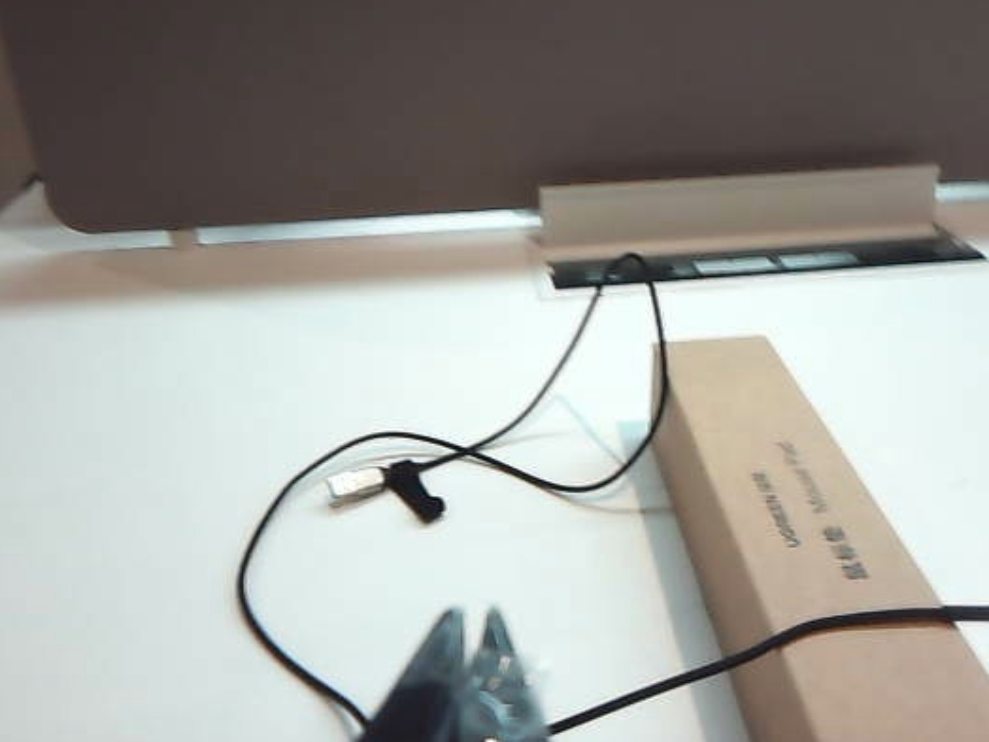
**Determine whether the brown cardboard box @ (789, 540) is within 62 cm of the end-effector fingertips.
a. Yes b. No**
a. Yes

